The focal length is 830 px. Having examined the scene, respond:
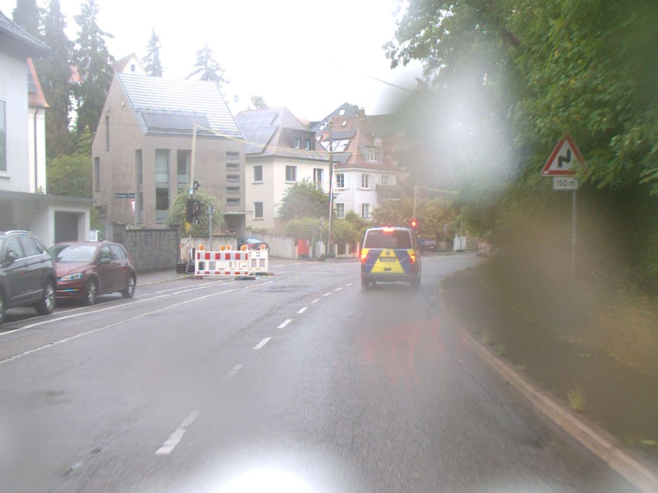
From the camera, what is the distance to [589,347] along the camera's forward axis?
446 inches

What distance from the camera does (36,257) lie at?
653 inches

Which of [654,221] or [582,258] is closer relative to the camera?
[654,221]

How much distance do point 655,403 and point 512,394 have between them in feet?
5.44

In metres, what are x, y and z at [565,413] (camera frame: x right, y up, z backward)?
(2.06, -1.39, -7.20)

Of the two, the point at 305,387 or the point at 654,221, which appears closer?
the point at 305,387

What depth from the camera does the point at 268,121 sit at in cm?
7521

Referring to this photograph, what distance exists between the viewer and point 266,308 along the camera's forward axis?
19.4 m

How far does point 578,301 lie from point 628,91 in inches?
147

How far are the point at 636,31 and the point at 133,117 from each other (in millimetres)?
52771

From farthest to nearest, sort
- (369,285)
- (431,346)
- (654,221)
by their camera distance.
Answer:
(369,285), (654,221), (431,346)

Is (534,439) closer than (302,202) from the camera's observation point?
Yes

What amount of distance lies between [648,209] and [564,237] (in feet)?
5.64

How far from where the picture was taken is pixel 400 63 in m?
23.0

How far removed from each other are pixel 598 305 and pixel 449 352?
2.73m

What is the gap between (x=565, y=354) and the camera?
10615 millimetres

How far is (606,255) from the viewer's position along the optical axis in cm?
1686

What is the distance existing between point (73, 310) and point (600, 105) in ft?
39.3

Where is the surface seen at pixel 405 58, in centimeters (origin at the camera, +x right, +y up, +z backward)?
(215, 502, -2317)

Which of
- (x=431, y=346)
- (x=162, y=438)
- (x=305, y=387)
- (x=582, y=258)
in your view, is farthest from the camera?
(x=582, y=258)

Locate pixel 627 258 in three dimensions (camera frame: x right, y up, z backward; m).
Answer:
(6.07, -0.23, -16.84)

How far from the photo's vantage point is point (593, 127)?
12.0m

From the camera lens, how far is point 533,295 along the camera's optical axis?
54.3ft
